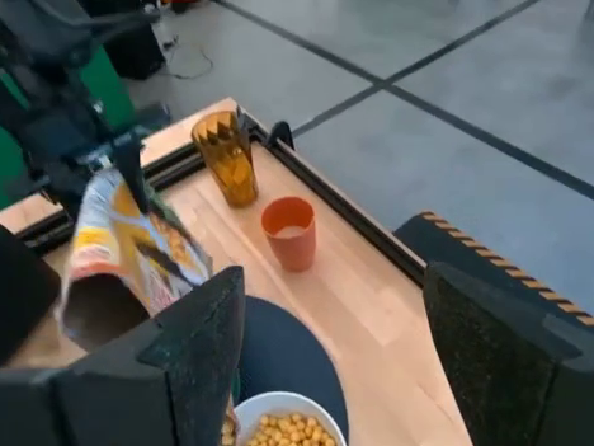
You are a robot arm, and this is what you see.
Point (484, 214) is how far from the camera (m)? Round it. approx. 1.7 m
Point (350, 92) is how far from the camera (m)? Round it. approx. 2.5 m
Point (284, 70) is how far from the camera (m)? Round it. approx. 2.8 m
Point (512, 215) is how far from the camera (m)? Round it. approx. 1.7 m
